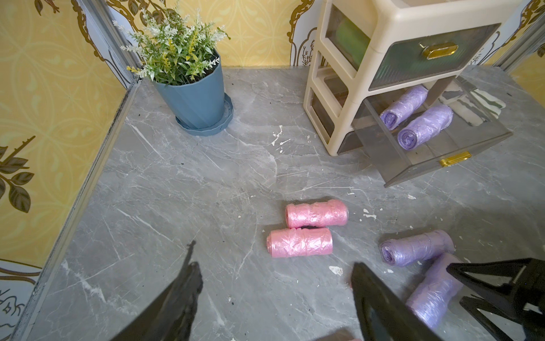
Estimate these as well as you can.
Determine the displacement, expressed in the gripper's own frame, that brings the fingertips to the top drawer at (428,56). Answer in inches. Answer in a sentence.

The gripper should go 8.0 in to the right, 3.7 in up and 8.7 in forward.

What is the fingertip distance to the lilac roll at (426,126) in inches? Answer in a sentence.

Distance from the claw tips to the lilac roll at (426,126) is estimated at 13.2 in.

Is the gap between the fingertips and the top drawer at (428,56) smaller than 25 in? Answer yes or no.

Yes

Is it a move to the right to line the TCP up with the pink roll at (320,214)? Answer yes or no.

Yes

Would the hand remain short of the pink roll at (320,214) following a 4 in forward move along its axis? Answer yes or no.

Yes

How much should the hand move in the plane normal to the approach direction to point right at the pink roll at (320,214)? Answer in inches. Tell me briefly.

You'd move 3.0 in to the right and 4.8 in down.

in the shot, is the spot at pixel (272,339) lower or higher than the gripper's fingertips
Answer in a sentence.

The spot at pixel (272,339) is lower in the shot.

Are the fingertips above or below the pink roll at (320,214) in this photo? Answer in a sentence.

In the photo, the fingertips are below the pink roll at (320,214).

